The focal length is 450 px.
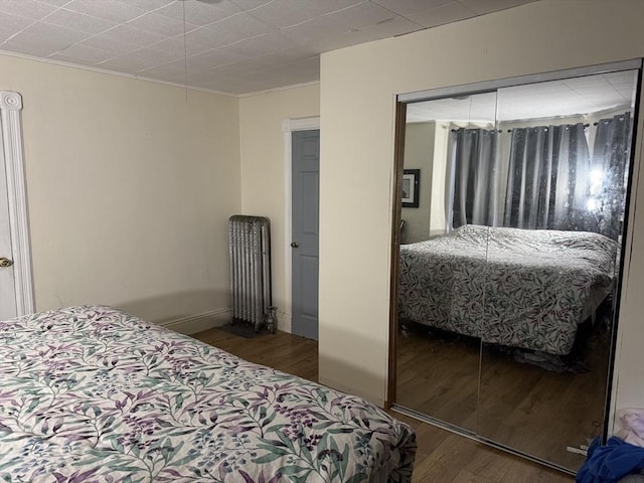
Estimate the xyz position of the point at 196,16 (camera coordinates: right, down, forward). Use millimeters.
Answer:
(-650, -1166, 2322)

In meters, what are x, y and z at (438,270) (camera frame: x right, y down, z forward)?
(0.73, 0.18, 2.82)

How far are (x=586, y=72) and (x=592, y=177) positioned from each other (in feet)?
1.61

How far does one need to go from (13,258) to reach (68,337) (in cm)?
151

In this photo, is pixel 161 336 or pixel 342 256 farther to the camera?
pixel 342 256

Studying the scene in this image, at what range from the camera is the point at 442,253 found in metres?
2.75

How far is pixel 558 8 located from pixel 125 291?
11.9ft

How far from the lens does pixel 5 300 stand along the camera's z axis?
323cm

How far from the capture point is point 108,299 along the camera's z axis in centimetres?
374

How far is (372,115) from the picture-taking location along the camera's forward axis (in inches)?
111

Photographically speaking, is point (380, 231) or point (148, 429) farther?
point (380, 231)

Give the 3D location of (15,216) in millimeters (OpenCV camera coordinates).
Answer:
(-2187, -176, 3197)

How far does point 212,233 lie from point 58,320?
220 centimetres

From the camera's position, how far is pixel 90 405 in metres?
1.55

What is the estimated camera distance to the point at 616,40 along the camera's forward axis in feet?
6.54

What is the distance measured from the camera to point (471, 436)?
263 cm

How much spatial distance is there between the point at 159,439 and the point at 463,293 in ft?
6.36

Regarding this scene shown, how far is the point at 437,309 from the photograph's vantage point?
2857 millimetres

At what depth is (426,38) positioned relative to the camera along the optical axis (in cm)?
255

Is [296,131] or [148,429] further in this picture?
[296,131]

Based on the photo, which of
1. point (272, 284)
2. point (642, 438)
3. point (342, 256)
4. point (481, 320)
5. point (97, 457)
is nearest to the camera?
point (97, 457)

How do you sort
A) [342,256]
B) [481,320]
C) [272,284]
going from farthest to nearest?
[272,284] → [342,256] → [481,320]

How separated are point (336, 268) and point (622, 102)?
72.9 inches
